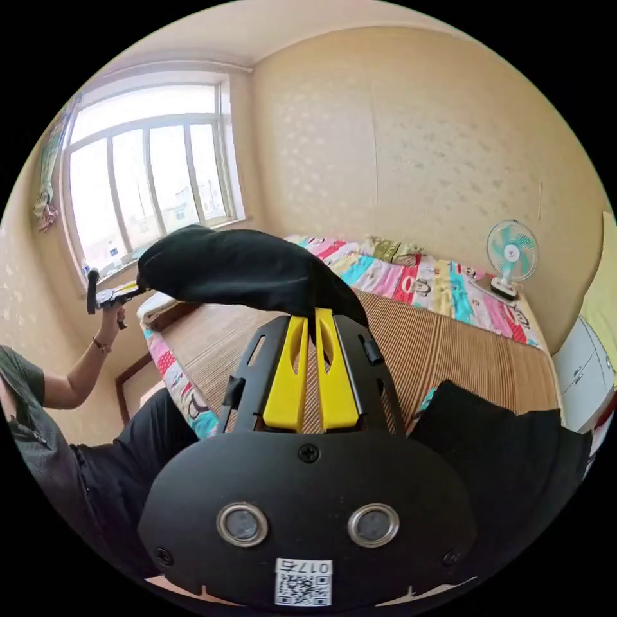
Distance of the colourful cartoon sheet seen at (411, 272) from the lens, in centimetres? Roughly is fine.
97
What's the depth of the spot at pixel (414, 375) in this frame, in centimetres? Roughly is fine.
45
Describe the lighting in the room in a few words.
Bright daylight from the window
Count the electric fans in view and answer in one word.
One
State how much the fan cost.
The photo can't show what the fan cost, so I can't tell.
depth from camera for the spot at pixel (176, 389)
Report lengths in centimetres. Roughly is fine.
46
